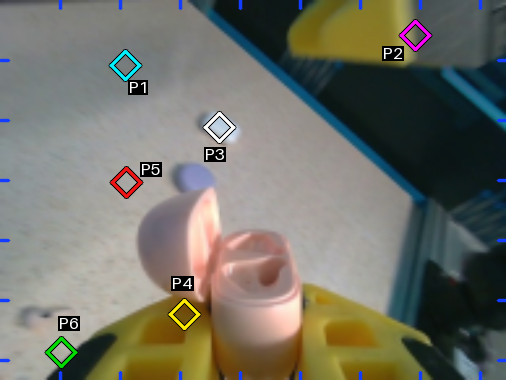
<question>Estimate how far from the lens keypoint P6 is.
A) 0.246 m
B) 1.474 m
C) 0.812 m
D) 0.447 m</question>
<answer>A)</answer>
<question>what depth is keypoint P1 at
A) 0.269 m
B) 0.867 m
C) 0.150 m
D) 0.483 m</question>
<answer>D)</answer>
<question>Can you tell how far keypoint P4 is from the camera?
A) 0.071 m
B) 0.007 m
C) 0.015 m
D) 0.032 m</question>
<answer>A)</answer>
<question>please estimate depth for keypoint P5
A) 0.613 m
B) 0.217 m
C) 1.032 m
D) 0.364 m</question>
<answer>D)</answer>
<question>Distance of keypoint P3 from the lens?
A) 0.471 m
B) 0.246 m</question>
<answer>A)</answer>
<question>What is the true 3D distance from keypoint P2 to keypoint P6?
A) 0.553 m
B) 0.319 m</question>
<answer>B)</answer>
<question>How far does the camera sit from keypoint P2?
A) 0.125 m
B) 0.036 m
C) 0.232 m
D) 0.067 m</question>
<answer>A)</answer>
